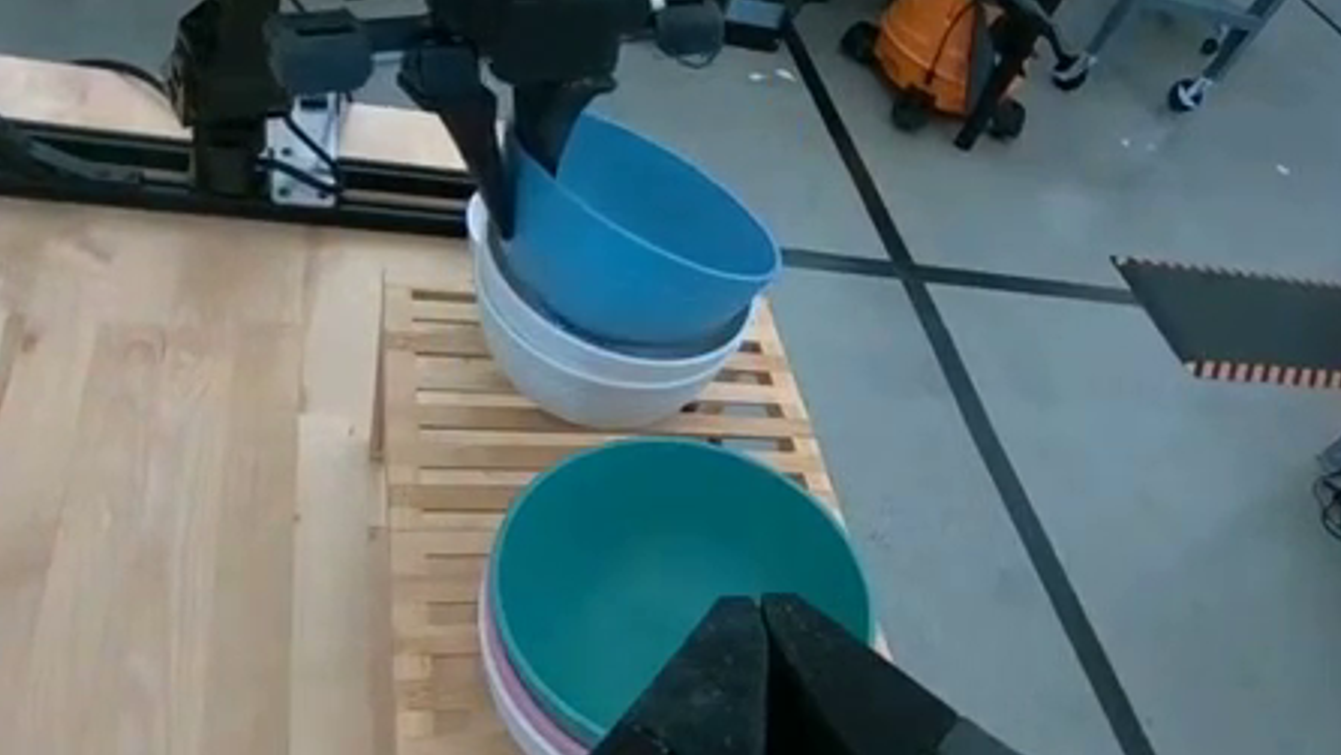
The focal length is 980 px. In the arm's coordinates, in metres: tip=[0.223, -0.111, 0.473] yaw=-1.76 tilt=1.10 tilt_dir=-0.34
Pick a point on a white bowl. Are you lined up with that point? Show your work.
White bowl: pixel (587, 377)
Where the gripper would land if it went straight down: below the image
Offset right in the image ≈ 0.022 m
Offset up in the image ≈ 0.288 m
Image right, in the arm's axes = (cos(yaw), sin(yaw)) = (cos(-1.76), sin(-1.76)) = (-0.188, -0.982)
Image up, in the arm's axes = (-sin(yaw), cos(yaw)) = (0.982, -0.188)
Move = offset right * image right + offset up * image up = 0.022 * (-0.188, -0.982) + 0.288 * (0.982, -0.188) = (0.279, -0.076) m
Target = tip + move = (0.223, -0.111) + (0.279, -0.076) = (0.502, -0.187) m
Distance to move = sqrt(0.279^2 + (-0.076)^2) = 0.289 m
Lined up (within 0.02 m)? 0.289 >= 0.02, so no
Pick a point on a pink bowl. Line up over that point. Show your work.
Pink bowl: pixel (509, 690)
Where the gripper would land if it went straight down: below the image
Offset right in the image ≈ 0.001 m
Offset up in the image ≈ 0.118 m
Image right, in the arm's axes = (cos(yaw), sin(yaw)) = (cos(-1.76), sin(-1.76)) = (-0.188, -0.982)
Image up, in the arm's axes = (-sin(yaw), cos(yaw)) = (0.982, -0.188)
Move = offset right * image right + offset up * image up = 0.001 * (-0.188, -0.982) + 0.118 * (0.982, -0.188) = (0.116, -0.023) m
Target = tip + move = (0.223, -0.111) + (0.116, -0.023) = (0.339, -0.134) m
Distance to move = sqrt(0.116^2 + (-0.023)^2) = 0.118 m
Lined up already (within 0.02 m)? 0.118 >= 0.02, so no
